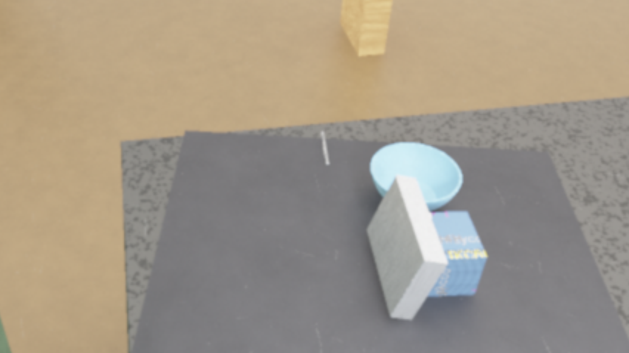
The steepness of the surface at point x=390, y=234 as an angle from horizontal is 75°.
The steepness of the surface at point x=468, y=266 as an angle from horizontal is 90°.
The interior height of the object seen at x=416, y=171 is 4 centimeters.
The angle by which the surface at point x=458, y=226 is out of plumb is 90°.
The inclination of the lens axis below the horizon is 41°.
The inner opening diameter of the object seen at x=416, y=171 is 10 centimeters.
